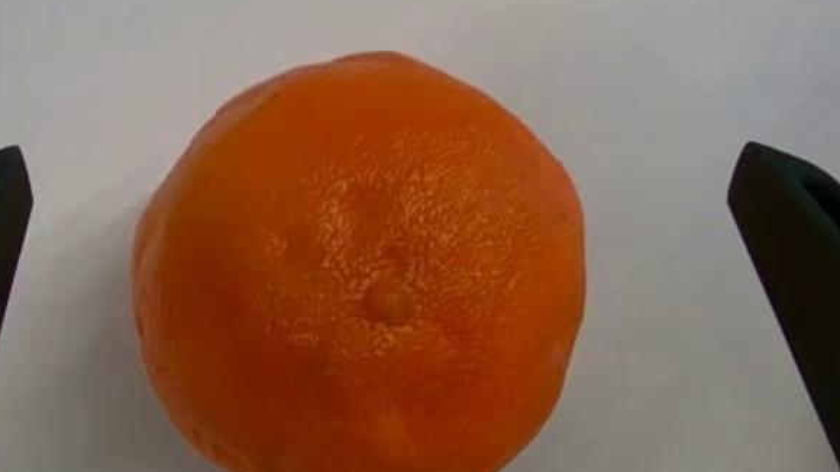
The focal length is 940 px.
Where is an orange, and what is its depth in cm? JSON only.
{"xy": [362, 228], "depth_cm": 12.4}
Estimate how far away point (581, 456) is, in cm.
20.3
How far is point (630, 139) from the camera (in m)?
0.211
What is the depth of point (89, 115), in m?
0.193
